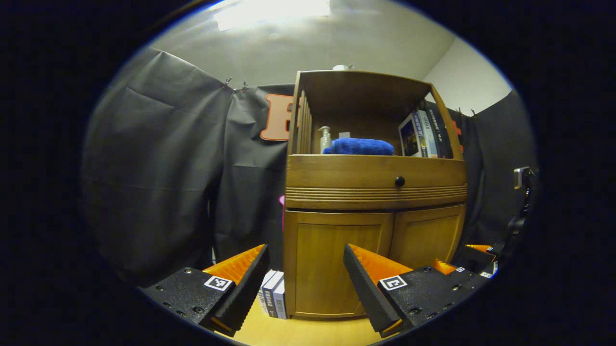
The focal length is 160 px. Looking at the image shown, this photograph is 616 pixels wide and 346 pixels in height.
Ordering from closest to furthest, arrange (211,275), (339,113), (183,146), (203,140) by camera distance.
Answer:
(211,275) < (183,146) < (203,140) < (339,113)

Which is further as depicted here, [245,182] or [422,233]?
[245,182]

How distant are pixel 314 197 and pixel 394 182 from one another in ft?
0.645

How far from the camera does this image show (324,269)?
0.324 m

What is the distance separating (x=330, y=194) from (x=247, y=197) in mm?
465

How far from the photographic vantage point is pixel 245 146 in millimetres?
728

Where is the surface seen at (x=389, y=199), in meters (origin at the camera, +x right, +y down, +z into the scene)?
(0.191, 0.066, 0.319)

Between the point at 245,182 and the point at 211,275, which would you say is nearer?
the point at 211,275

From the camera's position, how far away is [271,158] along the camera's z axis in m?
0.734

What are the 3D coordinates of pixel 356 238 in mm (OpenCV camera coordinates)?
(116, 171, 324)

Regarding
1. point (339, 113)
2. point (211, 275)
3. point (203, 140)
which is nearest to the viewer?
point (211, 275)

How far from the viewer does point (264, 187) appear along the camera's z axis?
0.706 metres

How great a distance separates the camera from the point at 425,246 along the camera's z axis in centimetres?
28.6

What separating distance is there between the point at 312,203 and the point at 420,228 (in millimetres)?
295

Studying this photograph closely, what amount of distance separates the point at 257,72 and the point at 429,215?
132.2 cm

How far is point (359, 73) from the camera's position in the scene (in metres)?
0.457

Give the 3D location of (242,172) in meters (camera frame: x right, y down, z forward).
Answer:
(-0.307, -0.013, 0.677)

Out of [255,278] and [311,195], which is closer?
[255,278]

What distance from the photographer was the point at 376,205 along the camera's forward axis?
0.323 m

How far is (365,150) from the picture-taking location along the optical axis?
0.370 metres

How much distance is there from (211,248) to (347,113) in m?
1.008

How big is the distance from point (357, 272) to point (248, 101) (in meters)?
1.018

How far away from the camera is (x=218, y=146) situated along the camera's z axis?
0.616 meters
